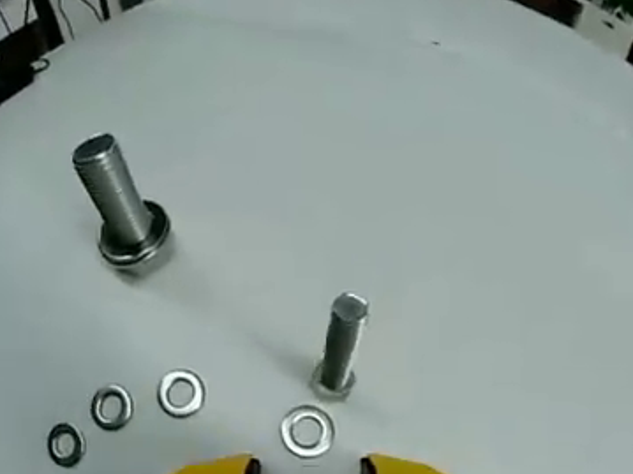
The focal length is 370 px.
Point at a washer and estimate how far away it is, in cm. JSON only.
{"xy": [307, 432], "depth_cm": 13.1}
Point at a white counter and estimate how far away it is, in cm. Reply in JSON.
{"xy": [499, 191], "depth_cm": 19.8}
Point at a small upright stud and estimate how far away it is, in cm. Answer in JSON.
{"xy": [342, 344], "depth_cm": 10.0}
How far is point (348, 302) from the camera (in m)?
0.09
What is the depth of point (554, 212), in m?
0.19
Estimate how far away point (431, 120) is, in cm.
23.2
